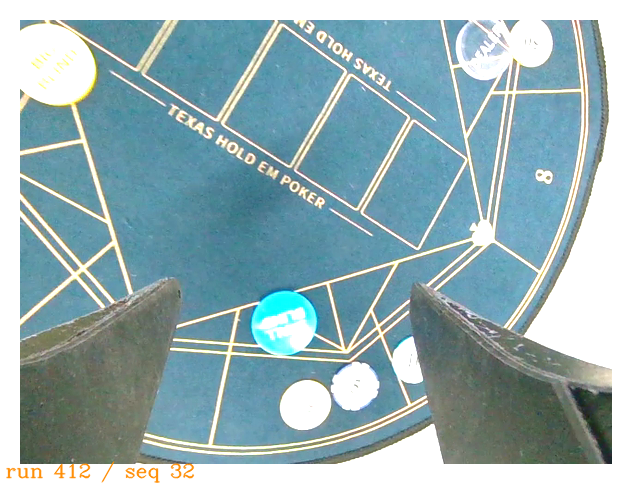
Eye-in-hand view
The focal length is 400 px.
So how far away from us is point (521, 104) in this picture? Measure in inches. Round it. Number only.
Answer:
14
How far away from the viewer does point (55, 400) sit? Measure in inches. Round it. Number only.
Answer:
3
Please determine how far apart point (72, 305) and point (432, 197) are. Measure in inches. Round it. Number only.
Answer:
11
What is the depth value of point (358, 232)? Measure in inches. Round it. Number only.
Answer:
13
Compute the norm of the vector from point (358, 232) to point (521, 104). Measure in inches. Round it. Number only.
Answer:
7
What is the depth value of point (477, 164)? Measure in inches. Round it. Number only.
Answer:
14
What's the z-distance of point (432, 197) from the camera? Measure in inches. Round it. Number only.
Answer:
13
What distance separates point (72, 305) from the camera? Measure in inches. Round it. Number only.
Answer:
11
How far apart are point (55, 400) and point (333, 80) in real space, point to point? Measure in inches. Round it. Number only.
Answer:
11
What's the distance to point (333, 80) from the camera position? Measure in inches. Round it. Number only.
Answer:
12
